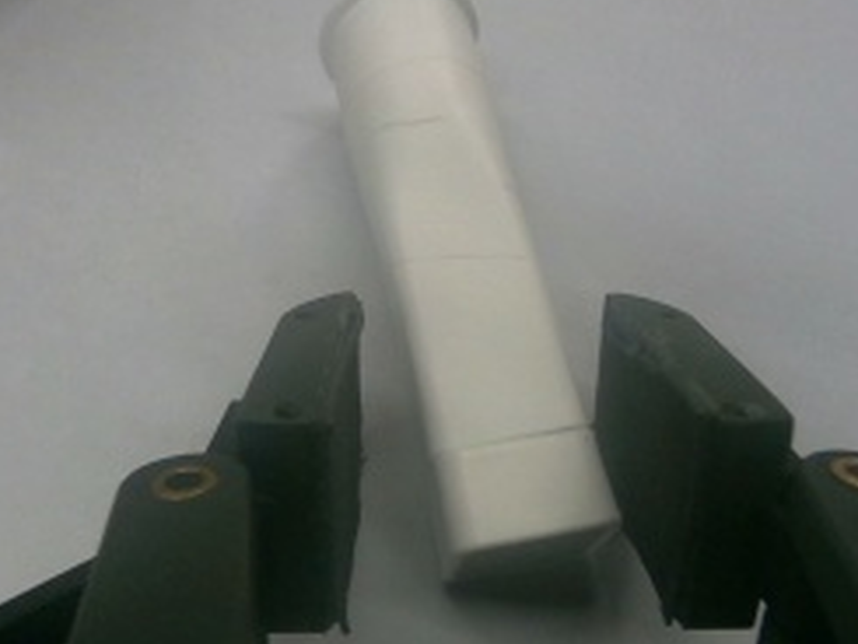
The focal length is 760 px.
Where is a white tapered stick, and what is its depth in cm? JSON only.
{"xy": [467, 274], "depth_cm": 9.8}
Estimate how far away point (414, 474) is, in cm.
10.6
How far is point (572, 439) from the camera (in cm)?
8.9
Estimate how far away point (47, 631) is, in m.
0.063
